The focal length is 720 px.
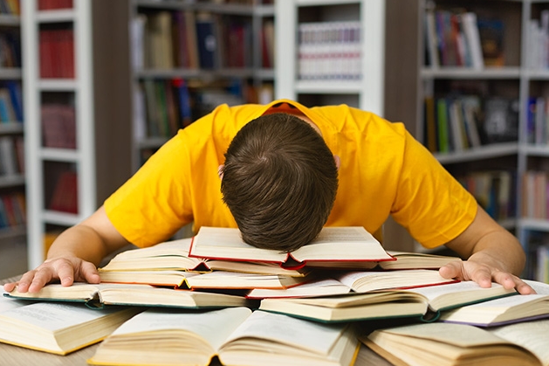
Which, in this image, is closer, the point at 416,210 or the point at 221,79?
the point at 416,210

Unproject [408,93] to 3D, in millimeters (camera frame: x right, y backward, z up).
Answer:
(554, -2979, 370)

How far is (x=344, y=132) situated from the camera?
147cm

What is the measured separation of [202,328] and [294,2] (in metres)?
2.36

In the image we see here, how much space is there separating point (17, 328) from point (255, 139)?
0.42 m

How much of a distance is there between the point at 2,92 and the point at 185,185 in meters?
3.75

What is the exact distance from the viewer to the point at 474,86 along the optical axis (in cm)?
393

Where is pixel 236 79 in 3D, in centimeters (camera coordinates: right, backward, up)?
(-25, -482, 69)

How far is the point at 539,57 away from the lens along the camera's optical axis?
398 cm

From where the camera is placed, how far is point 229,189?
3.47 ft

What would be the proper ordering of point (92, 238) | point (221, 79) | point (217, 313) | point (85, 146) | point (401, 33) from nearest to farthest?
point (217, 313)
point (92, 238)
point (401, 33)
point (85, 146)
point (221, 79)

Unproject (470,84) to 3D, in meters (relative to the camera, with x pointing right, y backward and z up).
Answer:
(1.07, -3.93, 0.54)

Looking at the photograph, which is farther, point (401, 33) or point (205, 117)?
point (401, 33)

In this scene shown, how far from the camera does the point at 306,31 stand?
304 cm

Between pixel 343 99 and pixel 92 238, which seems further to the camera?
pixel 343 99

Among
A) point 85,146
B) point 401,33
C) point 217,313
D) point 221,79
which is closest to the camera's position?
point 217,313

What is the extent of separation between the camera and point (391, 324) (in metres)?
0.91

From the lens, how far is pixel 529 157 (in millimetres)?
4156

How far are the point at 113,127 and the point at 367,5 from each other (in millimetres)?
1408

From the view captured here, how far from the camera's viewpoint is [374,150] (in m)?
1.46

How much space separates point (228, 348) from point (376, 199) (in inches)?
28.2

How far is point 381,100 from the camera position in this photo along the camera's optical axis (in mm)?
2825

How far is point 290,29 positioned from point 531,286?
7.10 ft
